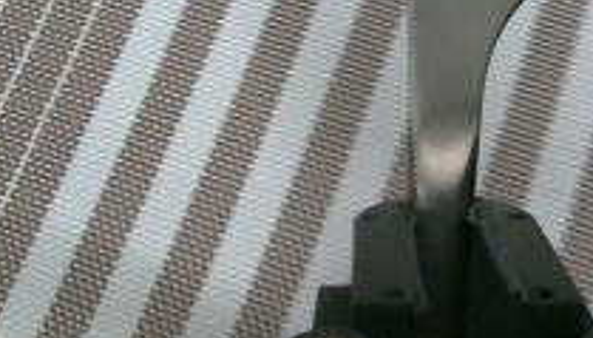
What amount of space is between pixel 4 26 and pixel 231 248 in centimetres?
8.9

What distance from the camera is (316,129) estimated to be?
6.34 inches

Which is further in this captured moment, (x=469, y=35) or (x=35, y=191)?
(x=35, y=191)

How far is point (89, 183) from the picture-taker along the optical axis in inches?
6.57

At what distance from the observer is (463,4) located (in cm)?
9.5

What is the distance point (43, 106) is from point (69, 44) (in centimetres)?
1.8

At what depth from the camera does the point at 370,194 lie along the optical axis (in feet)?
0.507

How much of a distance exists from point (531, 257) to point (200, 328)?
0.095 meters

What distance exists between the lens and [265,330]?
0.491 ft

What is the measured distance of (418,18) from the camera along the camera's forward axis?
0.312ft

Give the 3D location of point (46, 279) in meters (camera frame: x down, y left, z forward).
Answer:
(0.028, 0.061, 0.162)

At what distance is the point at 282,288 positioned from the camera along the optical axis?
15.2 cm

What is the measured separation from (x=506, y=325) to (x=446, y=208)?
0.085 ft

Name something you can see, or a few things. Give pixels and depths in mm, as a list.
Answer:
- brown-and-white striped placemat (69, 89): 175 mm
- table knife (469, 4): 95 mm

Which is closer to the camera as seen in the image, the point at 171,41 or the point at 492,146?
the point at 492,146

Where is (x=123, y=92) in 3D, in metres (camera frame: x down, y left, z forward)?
(-0.020, 0.045, 0.172)

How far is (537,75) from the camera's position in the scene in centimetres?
15.6
